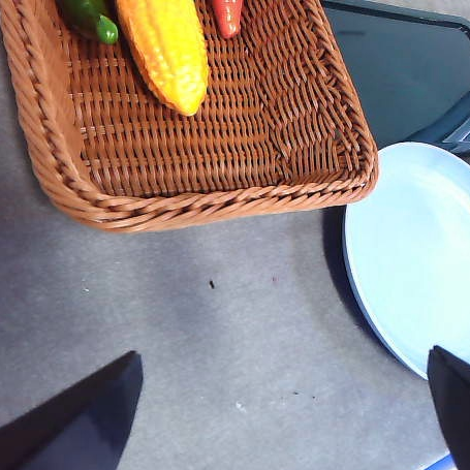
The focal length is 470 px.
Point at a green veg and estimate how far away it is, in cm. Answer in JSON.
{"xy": [88, 16], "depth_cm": 25.7}
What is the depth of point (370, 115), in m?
0.408
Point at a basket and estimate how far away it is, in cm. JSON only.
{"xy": [207, 202], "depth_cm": 22.9}
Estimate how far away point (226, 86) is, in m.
0.330
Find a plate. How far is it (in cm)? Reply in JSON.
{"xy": [444, 259], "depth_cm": 39.8}
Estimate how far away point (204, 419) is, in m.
0.259
